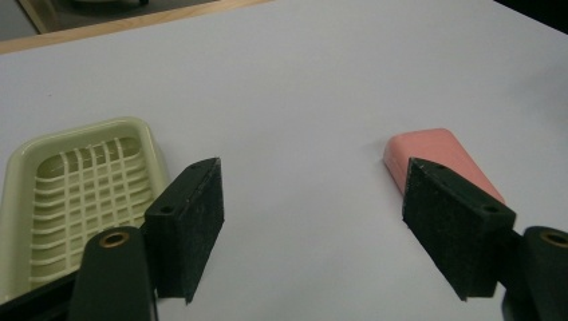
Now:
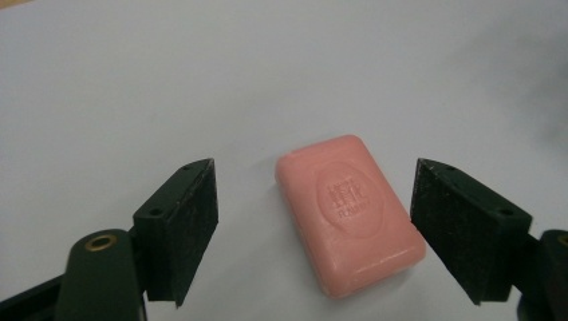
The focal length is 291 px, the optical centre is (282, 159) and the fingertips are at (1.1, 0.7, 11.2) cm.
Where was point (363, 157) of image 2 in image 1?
[455, 142]
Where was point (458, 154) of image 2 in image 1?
[522, 153]
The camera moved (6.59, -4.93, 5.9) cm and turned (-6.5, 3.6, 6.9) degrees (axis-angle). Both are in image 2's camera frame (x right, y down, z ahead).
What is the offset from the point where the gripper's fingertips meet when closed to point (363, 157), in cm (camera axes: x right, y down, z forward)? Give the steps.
In image 1: (455, 142)
Lens distortion: small
With the camera's turn undone = (455, 142) rotated by (6.5, -3.6, -6.9) degrees = (429, 90)
Disparity in y = 90 - 157 = -67 px
Pixels from centre = 90 - 159 = -69 px
Depth = (focal length × move down - pixels from centre × move ahead) / disparity = (291 × (-4.93) - (-69) × 5.9) / (-67) = (-1434.63 - (-407.1)) / (-67) = -1027.53 / (-67) = 15.3 cm
Right of the camera = (x - centre x) × depth / focal length = (363 - 282) × 15.3 / 291 = 4.3 cm
Down from the camera = (y - centre y) × depth / focal length = (157 - 159) × 15.3 / 291 = -0.1 cm
Offset = (right, down, depth) - fingertips = (4.3, -0.1, 15.3) - (1.1, 0.7, 11.2) = (3.2, -0.8, 4.1) cm
If I closed now, would that point be between the fingertips? no
